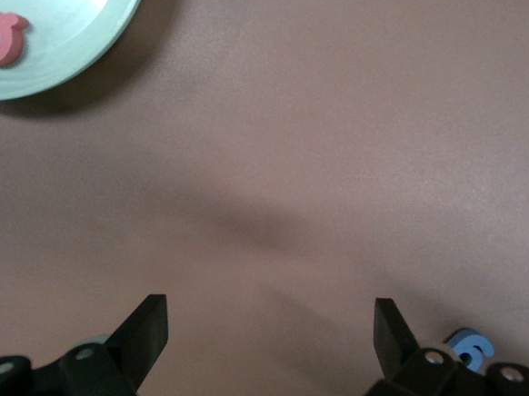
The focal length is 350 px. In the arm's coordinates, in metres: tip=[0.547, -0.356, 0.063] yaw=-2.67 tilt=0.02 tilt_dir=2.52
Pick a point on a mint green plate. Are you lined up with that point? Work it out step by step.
Mint green plate: at (77, 4)
Spot straight below the gripper: (277, 265)
Error right in the image ~ -0.113 m
Error up in the image ~ 0.164 m
Image right, in the arm's axes = (cos(yaw), sin(yaw)) = (cos(-2.67), sin(-2.67)) = (-0.891, -0.454)
Image up, in the arm's axes = (-sin(yaw), cos(yaw)) = (0.454, -0.891)
Move = error right * image right + error up * image up = -0.113 * (-0.891, -0.454) + 0.164 * (0.454, -0.891) = (0.175, -0.095) m
New position = tip + move = (0.547, -0.356) + (0.175, -0.095) = (0.722, -0.451) m
Length of the move = sqrt(0.175**2 + (-0.095)**2) = 0.199 m
Lined up (within 0.02 m)? 0.199 >= 0.02, so no
